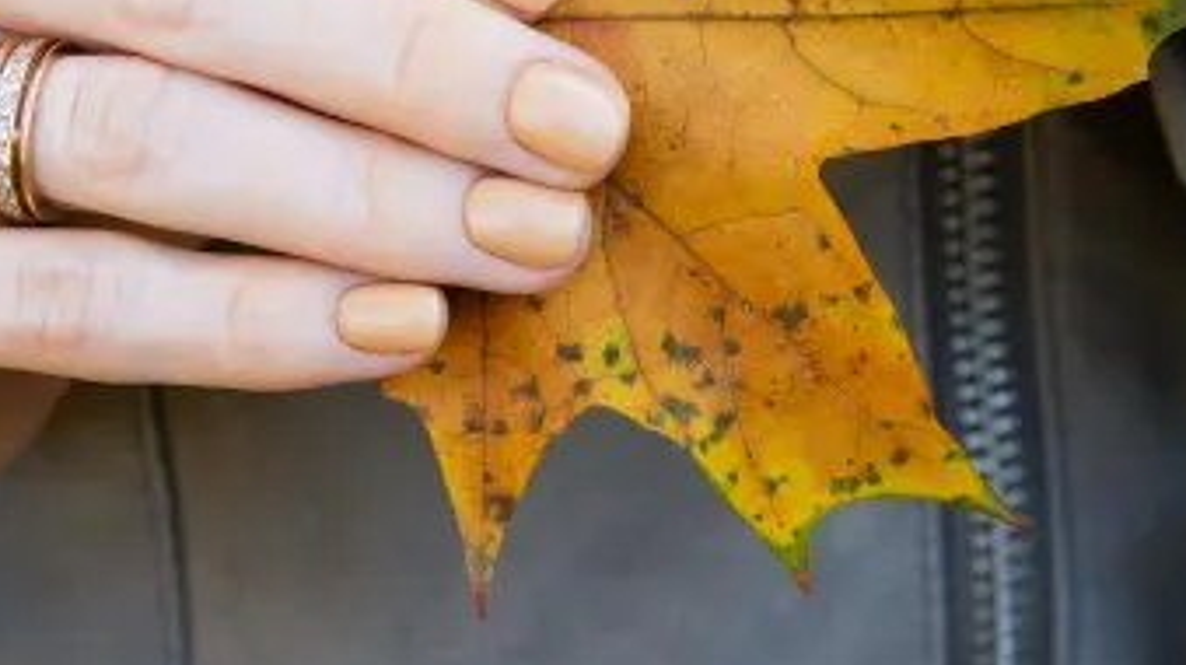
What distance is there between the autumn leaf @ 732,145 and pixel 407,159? approx. 3.2 cm
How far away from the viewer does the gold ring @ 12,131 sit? approx. 30.4 cm
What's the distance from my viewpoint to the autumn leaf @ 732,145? approx. 30.3 cm
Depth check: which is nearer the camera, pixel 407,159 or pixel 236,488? pixel 407,159
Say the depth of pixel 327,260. approx. 30.4 cm
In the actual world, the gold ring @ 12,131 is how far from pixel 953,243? approx. 12.0 cm
